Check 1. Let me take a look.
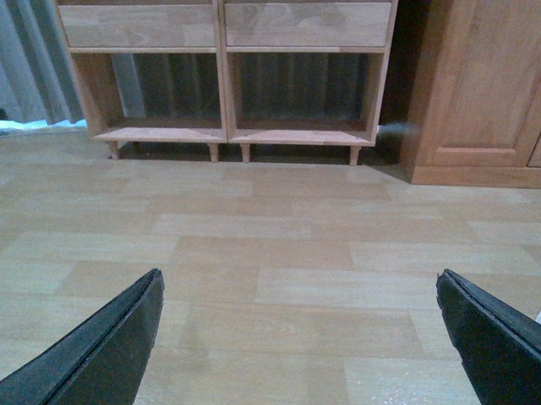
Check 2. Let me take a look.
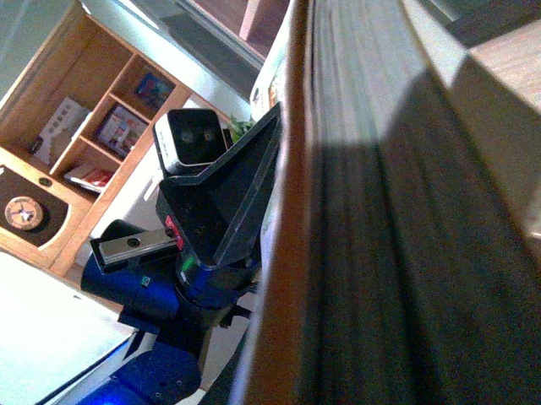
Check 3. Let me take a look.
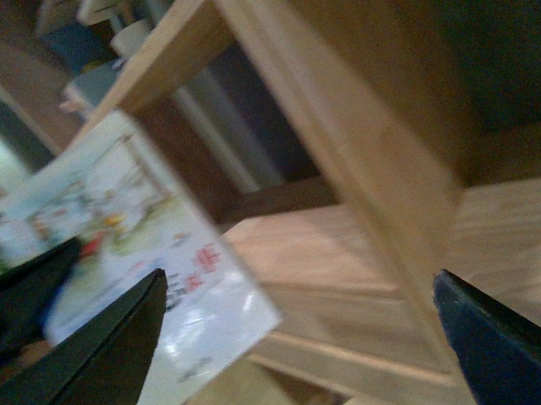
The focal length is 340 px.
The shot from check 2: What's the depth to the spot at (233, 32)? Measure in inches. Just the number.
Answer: 26.7
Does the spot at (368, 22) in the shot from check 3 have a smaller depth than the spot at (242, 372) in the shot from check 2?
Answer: No.
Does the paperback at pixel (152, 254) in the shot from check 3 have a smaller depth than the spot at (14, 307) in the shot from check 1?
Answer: Yes.
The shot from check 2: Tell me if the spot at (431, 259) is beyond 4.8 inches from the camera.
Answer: No.
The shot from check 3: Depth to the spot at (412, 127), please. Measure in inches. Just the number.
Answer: 13.6
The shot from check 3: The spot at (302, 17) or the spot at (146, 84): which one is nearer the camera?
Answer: spot at (302, 17)
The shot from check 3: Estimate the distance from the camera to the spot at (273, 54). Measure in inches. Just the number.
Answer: 9.7
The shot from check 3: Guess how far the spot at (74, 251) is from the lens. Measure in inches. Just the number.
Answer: 9.0
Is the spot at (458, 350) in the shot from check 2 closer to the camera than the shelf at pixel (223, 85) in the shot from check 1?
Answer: Yes.
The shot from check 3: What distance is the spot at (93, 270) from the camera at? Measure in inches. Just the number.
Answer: 8.9
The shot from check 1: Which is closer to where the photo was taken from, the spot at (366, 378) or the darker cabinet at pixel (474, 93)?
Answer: spot at (366, 378)
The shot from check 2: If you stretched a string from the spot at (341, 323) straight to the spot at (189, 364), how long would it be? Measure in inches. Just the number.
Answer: 8.2
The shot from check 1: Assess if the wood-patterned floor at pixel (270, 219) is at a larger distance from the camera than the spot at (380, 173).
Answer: No.
